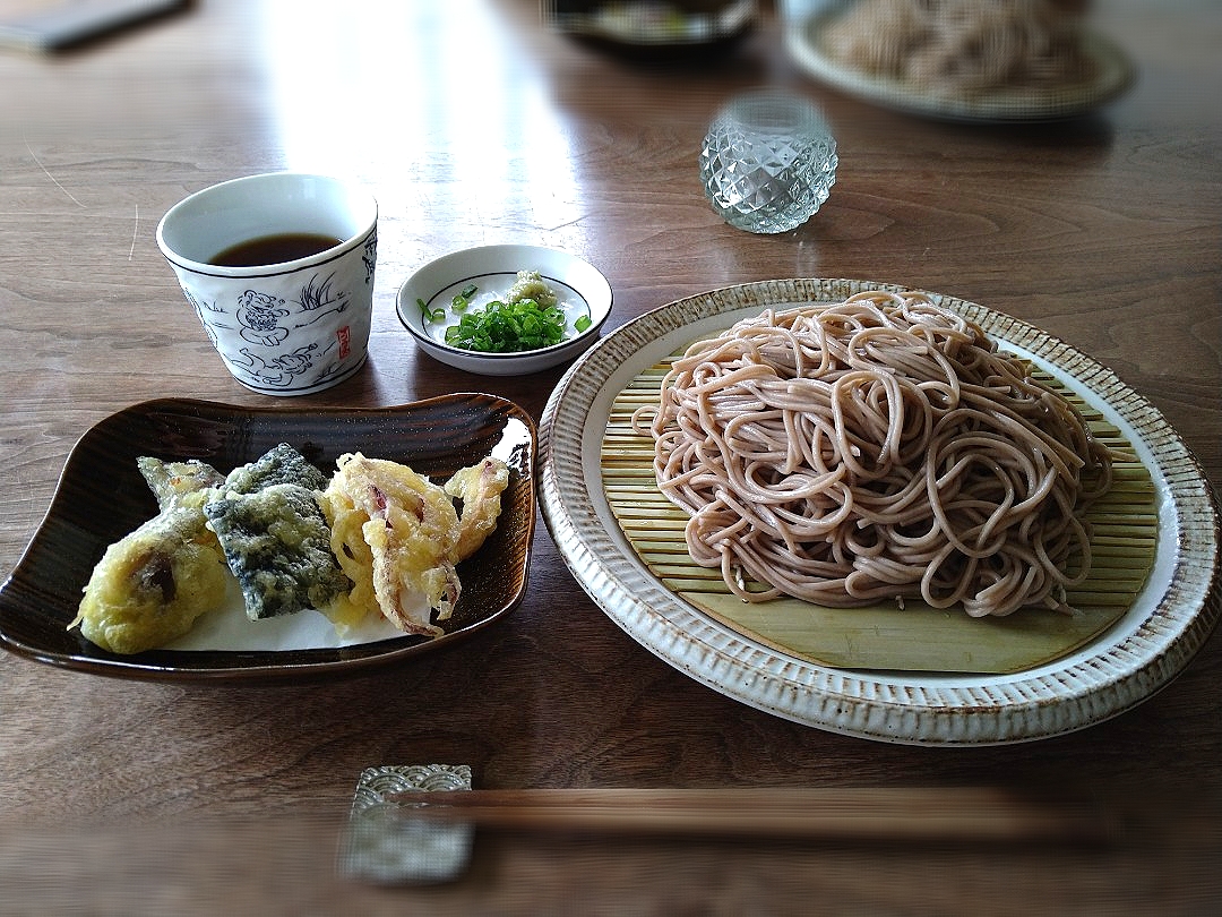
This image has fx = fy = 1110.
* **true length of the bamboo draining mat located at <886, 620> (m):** 0.162
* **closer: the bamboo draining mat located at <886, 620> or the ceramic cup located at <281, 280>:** bamboo draining mat
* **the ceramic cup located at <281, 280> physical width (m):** 0.081
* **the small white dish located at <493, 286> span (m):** 0.095
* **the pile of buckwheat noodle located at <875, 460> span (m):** 0.163
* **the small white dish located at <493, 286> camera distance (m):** 0.504
